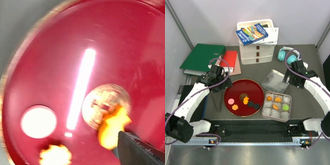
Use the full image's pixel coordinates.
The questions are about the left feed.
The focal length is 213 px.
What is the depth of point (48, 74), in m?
0.264
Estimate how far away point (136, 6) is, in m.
0.257
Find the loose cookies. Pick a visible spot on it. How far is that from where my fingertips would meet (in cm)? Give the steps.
Where the fingertips would meet: at (55, 137), depth ≈ 14.9 cm
Loose cookies: at (38, 121), depth ≈ 27.8 cm
Forward = object depth − fingertip depth = 27.8 − 14.9 = 12.9 cm
Right of the fingertips ≈ -2.1 cm
Down from the fingertips ≈ -0.4 cm
Total distance = √(forward² + right² + down²) = √(12.9² + (-2.1)² + (-0.4)²) = 13.1 cm
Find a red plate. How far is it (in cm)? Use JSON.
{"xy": [159, 50], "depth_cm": 28.8}
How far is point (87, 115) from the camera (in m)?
0.300
